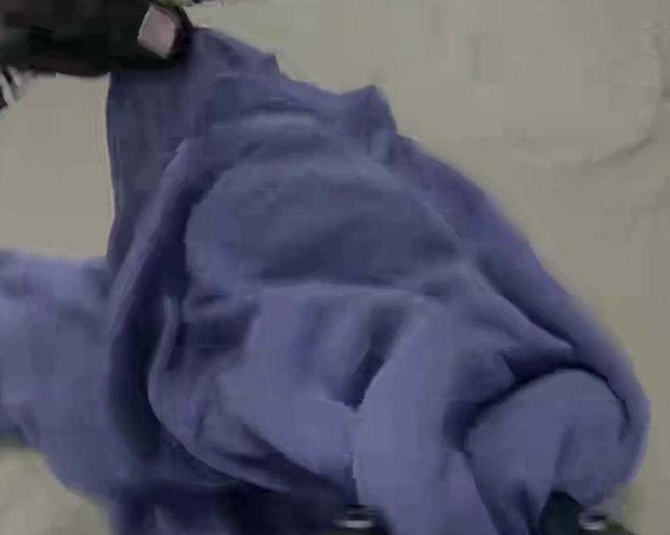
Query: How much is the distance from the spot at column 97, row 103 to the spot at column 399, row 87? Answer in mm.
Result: 611mm
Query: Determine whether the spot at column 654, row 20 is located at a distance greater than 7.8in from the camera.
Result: Yes
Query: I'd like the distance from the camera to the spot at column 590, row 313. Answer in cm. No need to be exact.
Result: 19cm
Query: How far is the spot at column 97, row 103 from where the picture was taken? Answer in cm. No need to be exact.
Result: 76cm
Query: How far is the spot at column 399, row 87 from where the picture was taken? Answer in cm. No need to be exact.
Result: 42cm
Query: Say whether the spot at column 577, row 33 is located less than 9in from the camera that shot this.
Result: No
